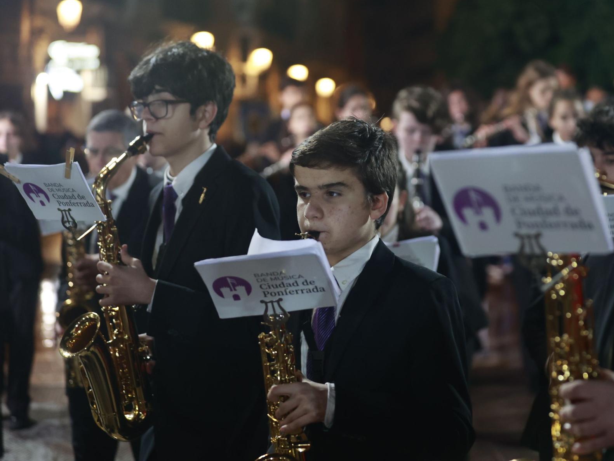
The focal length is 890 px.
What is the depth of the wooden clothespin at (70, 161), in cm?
314.8
